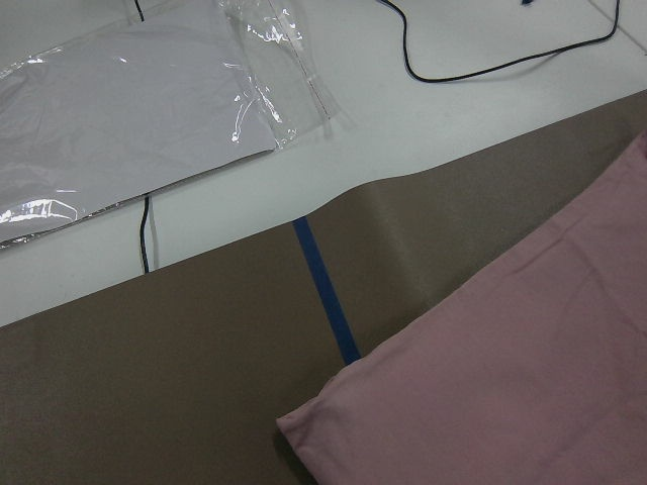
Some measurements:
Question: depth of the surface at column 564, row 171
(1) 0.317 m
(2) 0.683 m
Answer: 1

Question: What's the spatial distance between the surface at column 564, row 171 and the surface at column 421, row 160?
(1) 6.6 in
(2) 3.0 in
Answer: 1

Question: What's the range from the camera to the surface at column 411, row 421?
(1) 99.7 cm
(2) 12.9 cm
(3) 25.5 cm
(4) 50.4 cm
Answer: 3

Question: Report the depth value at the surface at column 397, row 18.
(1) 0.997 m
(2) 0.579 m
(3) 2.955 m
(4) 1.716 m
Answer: 2

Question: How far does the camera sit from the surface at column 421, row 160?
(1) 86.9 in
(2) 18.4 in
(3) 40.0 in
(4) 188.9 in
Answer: 2

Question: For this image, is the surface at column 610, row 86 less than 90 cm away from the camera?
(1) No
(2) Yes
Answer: 2

